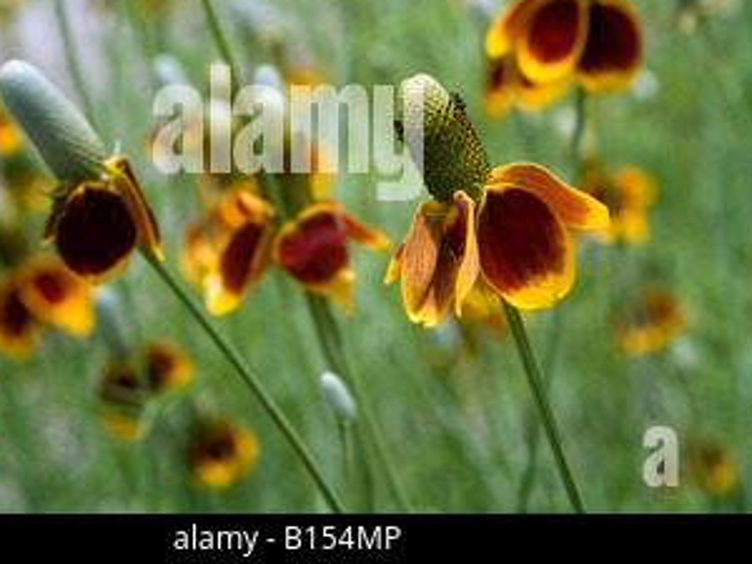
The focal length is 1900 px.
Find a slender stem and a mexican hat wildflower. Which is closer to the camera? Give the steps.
Slender stem: pixel (557, 327), depth ≈ 40.8 cm
Mexican hat wildflower: pixel (480, 219), depth ≈ 32.8 cm
Compare the depths: 32.8 < 40.8
Answer: mexican hat wildflower
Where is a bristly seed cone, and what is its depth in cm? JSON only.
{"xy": [442, 139], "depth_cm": 32.3}
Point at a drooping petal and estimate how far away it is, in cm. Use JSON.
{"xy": [522, 249], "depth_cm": 32.3}
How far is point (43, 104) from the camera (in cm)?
34.1
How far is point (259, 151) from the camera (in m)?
0.376
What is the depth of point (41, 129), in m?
0.344
